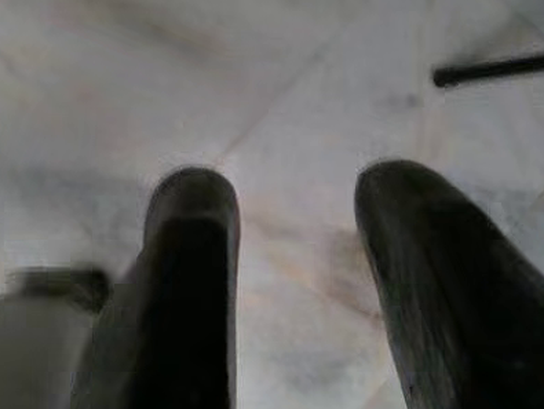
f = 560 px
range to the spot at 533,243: 27.0 inches
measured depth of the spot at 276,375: 25.1 inches
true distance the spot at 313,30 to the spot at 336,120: 4.2 inches
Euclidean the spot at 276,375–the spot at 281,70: 13.4 inches
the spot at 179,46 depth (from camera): 23.8 inches
